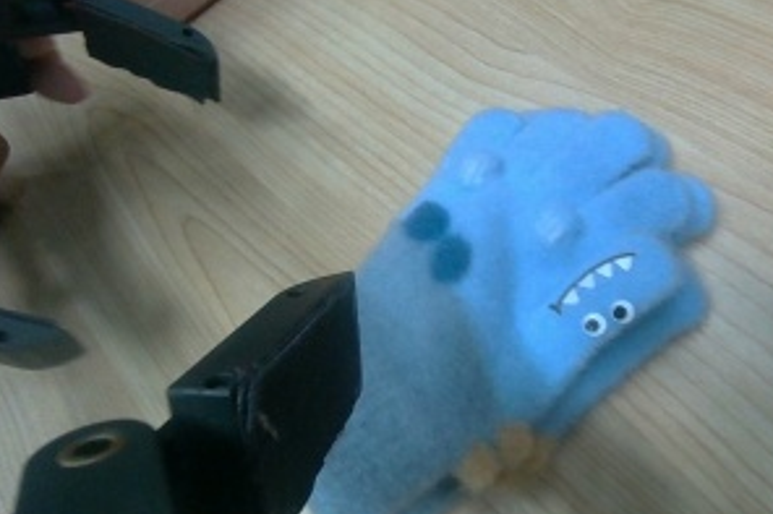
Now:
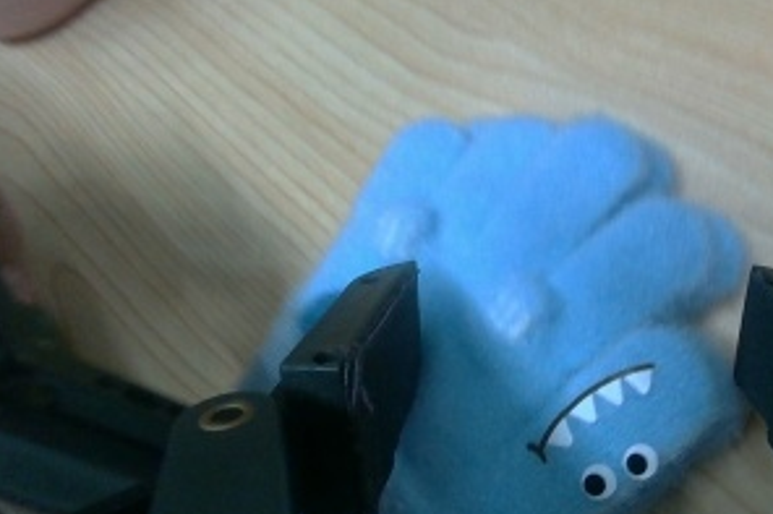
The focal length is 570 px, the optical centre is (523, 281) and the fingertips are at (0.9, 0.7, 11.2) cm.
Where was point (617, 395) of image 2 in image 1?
[608, 272]
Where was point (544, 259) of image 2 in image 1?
[575, 197]
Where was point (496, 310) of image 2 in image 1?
[540, 223]
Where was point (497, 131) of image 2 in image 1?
[545, 119]
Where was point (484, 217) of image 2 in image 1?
[536, 168]
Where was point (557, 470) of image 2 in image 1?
[568, 319]
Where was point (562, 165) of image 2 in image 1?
[587, 143]
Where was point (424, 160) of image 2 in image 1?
[492, 134]
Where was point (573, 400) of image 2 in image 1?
[580, 276]
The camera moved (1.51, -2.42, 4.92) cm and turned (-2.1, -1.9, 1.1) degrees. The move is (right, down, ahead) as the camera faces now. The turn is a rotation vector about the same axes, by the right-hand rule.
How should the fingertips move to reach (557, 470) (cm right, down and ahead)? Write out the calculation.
Match in image 1: (568, 319)
Lens distortion: small
With the camera's turn undone = (568, 319) rotated by (2.1, 1.9, -1.1) degrees = (588, 297)
Disparity in y = 297 − 470 = -173 px
Pixels from centre = 297 − 281 = 16 px
Depth = (focal length × move down − pixels from centre × move ahead) ÷ disparity = (570 × (-2.42) − 16 × 4.92) ÷ (-173) = (-1379.4 − 78.72) ÷ (-173) = -1458.12 ÷ (-173) = 8.4 cm
Right of the camera = (x − centre x) × depth ÷ focal length = (557 − 523) × 8.4 ÷ 570 = 0.5 cm
Down from the camera = (y − centre y) × depth ÷ focal length = (470 − 281) × 8.4 ÷ 570 = 2.8 cm
Offset = (right, down, depth) − fingertips = (0.5, 2.8, 8.4) − (0.9, 0.7, 11.2) = (-0.4, 2.1, -2.8) cm
Between the fingers? maybe
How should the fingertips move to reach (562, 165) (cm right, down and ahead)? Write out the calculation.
Match in image 1: (587, 143)
Lens distortion: small
With the camera's turn undone = (587, 143) rotated by (2.1, 1.9, -1.1) degrees = (604, 119)
Disparity in y = 119 − 165 = -46 px
Pixels from centre = 119 − 281 = -162 px
Depth = (focal length × move down − pixels from centre × move ahead) ÷ disparity = (570 × (-2.42) − (-162) × 4.92) ÷ (-46) = (-1379.4 − (-797.04)) ÷ (-46) = -582.36 ÷ (-46) = 12.7 cm
Right of the camera = (x − centre x) × depth ÷ focal length = (562 − 523) × 12.7 ÷ 570 = 0.9 cm
Down from the camera = (y − centre y) × depth ÷ focal length = (165 − 281) × 12.7 ÷ 570 = -2.6 cm
Offset = (right, down, depth) − fingertips = (0.9, -2.6, 12.7) − (0.9, 0.7, 11.2) = (0.0, -3.3, 1.5) cm
Between the fingers? no
